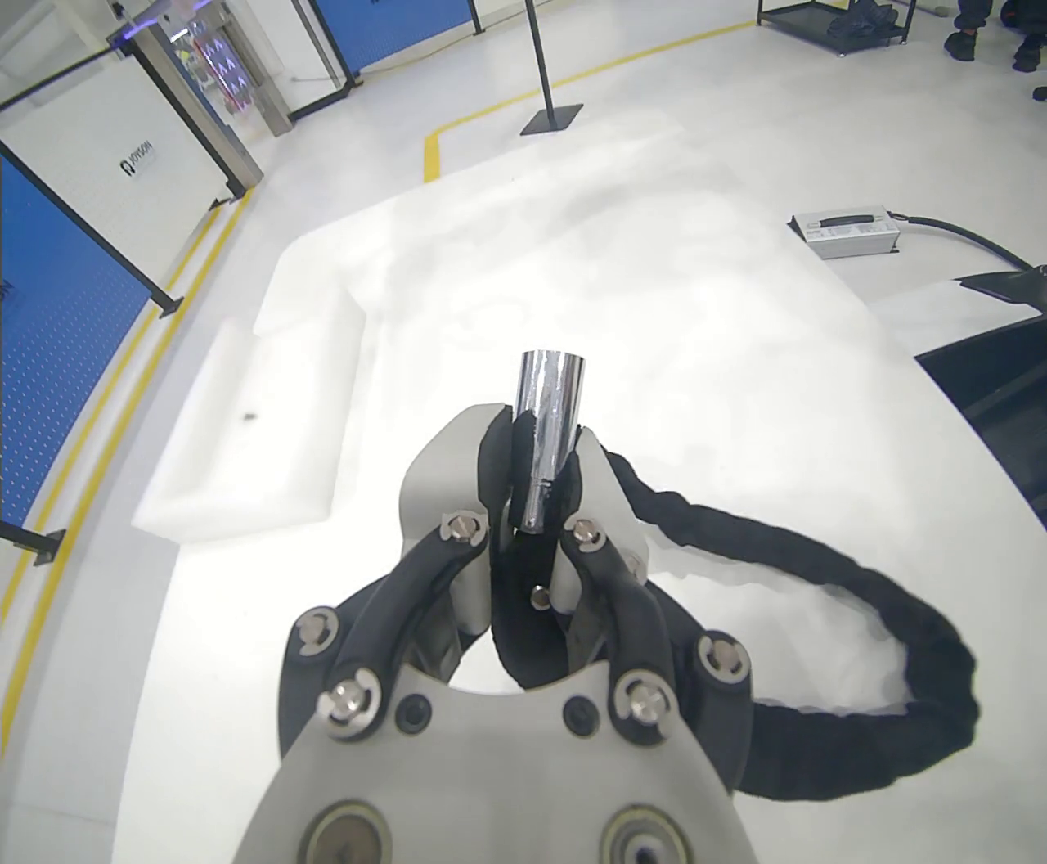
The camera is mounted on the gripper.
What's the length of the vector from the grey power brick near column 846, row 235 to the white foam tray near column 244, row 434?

1.474 metres or so.

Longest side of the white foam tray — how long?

I'd guess 0.264 metres.

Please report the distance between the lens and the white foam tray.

Maybe 0.377 metres.

